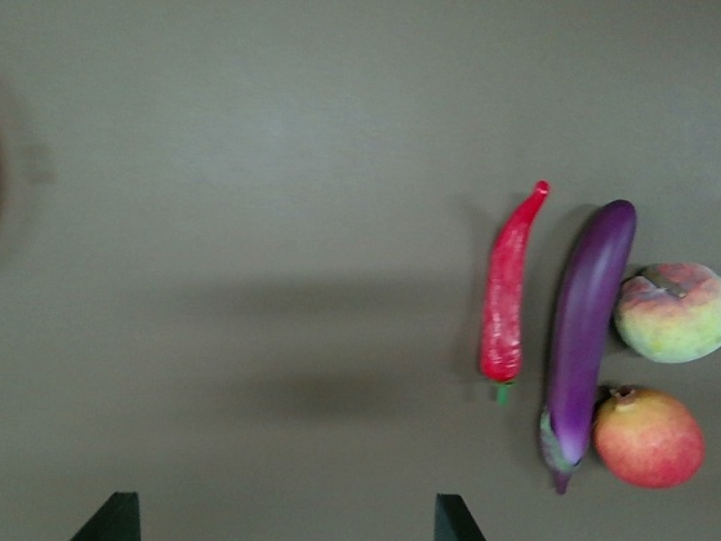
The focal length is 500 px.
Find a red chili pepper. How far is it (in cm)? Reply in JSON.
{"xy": [501, 360], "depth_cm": 40.1}
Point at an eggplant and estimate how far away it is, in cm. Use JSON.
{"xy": [595, 267], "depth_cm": 37.6}
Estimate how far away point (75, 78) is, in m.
0.37
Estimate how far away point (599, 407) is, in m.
0.43
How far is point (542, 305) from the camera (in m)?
0.42
